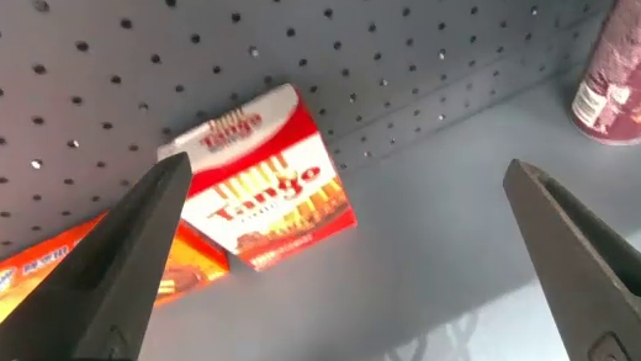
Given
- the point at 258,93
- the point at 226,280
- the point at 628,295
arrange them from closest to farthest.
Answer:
the point at 628,295 → the point at 258,93 → the point at 226,280

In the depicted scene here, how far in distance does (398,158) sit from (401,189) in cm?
3.3

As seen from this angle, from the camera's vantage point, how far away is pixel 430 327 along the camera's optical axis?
296mm

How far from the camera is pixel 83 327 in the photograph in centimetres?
7.0

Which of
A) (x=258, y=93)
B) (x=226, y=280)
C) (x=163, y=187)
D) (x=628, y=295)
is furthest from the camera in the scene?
(x=226, y=280)

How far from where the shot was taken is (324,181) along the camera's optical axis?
10.98 inches

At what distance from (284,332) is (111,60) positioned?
0.227 metres

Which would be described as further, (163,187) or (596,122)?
(596,122)

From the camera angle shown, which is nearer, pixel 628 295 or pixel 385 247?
pixel 628 295

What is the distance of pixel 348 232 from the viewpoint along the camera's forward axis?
1.151 ft

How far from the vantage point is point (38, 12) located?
183mm

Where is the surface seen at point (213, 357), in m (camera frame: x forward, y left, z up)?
(0.318, 0.085, -0.143)

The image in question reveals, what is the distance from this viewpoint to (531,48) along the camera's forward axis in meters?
0.335

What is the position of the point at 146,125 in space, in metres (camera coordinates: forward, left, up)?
(0.253, 0.109, 0.035)

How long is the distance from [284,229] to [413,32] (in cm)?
16.8

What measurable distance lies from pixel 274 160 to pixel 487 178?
202 millimetres

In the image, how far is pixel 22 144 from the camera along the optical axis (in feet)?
0.757

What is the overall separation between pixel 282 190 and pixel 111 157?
114 millimetres

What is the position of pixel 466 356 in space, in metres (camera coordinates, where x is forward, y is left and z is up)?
(0.281, -0.103, -0.125)

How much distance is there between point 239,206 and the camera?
264 mm

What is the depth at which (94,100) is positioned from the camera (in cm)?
22.6

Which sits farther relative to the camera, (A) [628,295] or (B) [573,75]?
(B) [573,75]

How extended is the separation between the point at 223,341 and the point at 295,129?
0.192 meters
